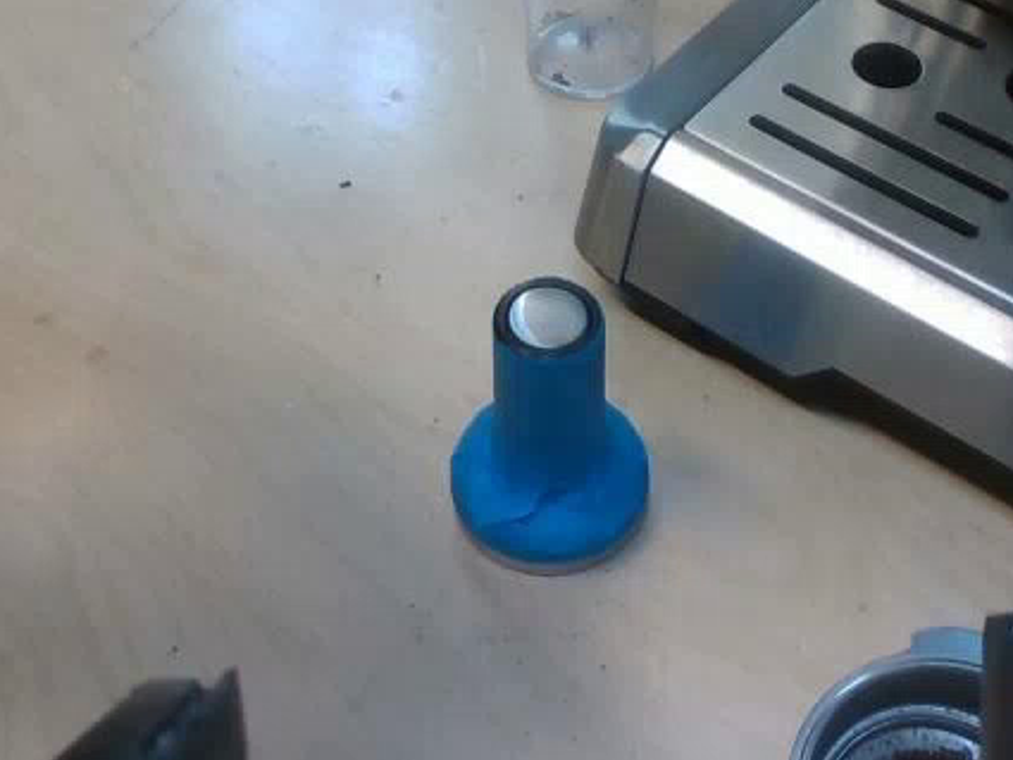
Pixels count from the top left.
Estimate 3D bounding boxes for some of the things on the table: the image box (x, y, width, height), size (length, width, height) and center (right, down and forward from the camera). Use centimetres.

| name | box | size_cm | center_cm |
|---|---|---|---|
| blue coffee tamper | [450, 279, 198, 295] | [4.8, 3.7, 7.1] | [1.0, 1.5, 34.6] |

